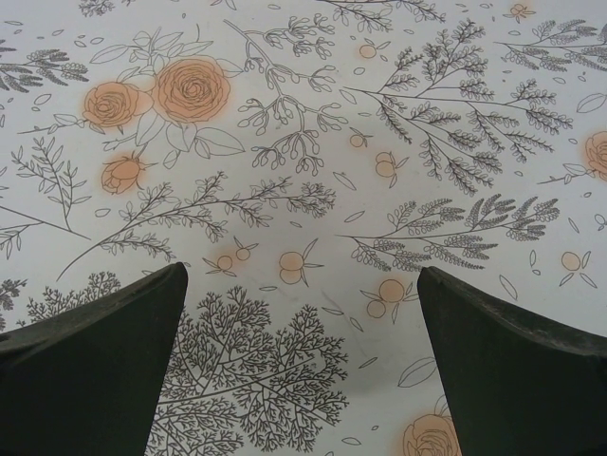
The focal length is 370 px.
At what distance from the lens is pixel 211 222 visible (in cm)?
17.6

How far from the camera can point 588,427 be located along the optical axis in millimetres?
63

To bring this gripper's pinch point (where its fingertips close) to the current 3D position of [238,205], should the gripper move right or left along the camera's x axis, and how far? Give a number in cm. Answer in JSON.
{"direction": "left", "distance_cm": 3.0}

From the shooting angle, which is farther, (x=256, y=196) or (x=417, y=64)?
(x=417, y=64)

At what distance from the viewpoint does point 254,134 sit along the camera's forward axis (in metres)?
0.19

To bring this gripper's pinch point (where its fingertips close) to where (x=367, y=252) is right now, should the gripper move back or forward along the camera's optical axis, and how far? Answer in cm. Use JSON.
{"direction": "forward", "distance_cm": 2.6}

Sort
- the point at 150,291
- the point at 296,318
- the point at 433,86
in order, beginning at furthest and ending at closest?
1. the point at 433,86
2. the point at 296,318
3. the point at 150,291

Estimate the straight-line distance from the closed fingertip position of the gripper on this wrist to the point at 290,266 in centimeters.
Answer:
2.3

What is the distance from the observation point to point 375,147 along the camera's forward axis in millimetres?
190

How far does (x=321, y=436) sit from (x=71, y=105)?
0.20 metres

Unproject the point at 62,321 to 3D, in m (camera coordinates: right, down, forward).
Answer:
(-0.058, 0.022, 0.087)

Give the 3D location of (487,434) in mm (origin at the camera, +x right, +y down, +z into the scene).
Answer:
(46, 53, 94)

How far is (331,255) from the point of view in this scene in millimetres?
174

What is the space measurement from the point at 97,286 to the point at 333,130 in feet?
0.44

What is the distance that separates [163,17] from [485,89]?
7.14 inches

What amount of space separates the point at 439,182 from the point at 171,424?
0.16m

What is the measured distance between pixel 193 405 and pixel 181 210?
0.09 m

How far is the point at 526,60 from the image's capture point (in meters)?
0.21

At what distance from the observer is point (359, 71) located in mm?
201

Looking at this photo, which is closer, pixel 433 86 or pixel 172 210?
pixel 172 210

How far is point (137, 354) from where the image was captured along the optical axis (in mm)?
108

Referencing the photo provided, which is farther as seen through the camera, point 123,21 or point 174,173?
point 123,21

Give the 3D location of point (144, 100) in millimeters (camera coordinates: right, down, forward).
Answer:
(-83, -65, 191)

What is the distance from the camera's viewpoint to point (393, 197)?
18.3cm

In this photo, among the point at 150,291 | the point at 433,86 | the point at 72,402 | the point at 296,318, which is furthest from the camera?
the point at 433,86

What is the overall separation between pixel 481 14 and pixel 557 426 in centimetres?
22.5

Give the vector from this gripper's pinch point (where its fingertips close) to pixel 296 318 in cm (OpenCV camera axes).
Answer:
(-0.2, 2.2, 1.7)
